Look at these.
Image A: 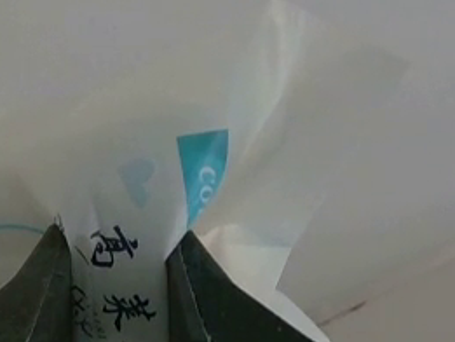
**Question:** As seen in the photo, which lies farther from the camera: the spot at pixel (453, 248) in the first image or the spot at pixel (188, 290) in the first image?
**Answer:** the spot at pixel (453, 248) in the first image

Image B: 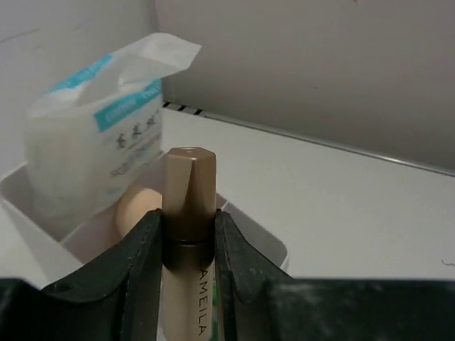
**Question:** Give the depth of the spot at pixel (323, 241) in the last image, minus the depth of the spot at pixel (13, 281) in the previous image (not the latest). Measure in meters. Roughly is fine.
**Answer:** 0.22 meters

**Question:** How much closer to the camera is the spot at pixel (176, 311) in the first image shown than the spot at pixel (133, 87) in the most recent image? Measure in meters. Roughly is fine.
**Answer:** 0.07 meters

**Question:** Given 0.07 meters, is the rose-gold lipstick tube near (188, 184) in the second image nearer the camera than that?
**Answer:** no

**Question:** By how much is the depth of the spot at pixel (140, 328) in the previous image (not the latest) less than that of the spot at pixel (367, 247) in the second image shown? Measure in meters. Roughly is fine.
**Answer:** 0.19 meters

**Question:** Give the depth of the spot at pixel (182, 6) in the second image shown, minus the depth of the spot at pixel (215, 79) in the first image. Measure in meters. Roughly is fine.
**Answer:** 0.38 meters

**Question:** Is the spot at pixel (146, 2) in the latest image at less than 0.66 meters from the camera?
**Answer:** yes

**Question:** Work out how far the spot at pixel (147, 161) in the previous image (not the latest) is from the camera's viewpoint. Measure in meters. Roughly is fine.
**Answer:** 0.13 meters

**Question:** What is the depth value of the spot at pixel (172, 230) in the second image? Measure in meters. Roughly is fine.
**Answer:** 0.13 meters

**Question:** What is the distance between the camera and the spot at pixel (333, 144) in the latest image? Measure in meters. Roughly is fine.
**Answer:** 0.46 meters

